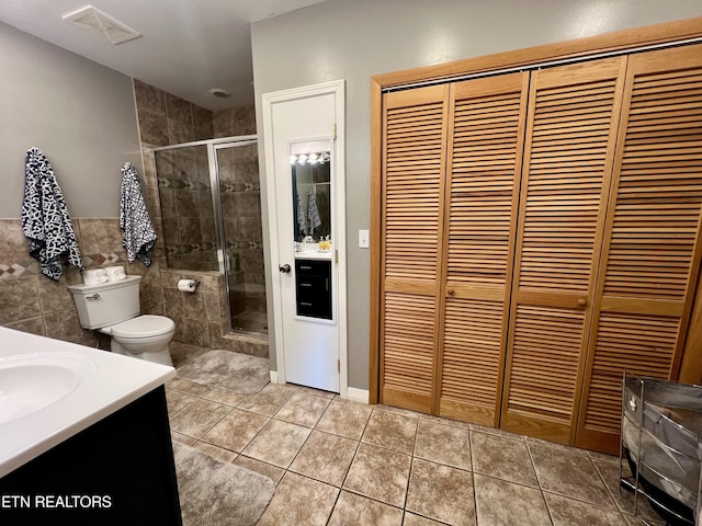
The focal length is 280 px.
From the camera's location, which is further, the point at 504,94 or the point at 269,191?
the point at 269,191

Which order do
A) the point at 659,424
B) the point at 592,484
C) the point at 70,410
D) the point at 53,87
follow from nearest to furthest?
the point at 70,410 < the point at 659,424 < the point at 592,484 < the point at 53,87

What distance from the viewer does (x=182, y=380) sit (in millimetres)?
2166

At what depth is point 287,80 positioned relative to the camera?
5.67ft

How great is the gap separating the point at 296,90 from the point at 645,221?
193 centimetres

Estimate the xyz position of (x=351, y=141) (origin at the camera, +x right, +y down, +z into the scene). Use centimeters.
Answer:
(0, -71, 166)

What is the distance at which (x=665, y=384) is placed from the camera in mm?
1236

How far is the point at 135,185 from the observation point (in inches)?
96.2

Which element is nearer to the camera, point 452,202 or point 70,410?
point 70,410

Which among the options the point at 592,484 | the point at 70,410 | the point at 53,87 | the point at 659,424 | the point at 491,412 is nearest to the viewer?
the point at 70,410

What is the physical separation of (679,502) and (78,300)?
346 cm

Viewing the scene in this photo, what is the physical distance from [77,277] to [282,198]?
68.9 inches

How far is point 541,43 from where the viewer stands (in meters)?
1.31

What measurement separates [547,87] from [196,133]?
10.6ft

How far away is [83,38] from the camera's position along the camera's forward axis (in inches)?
75.0

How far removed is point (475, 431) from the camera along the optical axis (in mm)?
1640

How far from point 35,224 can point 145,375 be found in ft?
6.63

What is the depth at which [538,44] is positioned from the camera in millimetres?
1311

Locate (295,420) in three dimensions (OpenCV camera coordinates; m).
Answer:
(-0.34, 0.97, 1.73)

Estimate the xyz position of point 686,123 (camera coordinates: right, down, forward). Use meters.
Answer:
(1.42, -0.59, 1.19)

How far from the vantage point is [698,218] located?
4.03 ft

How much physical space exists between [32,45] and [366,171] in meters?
2.40

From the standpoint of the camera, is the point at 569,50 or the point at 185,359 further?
the point at 185,359
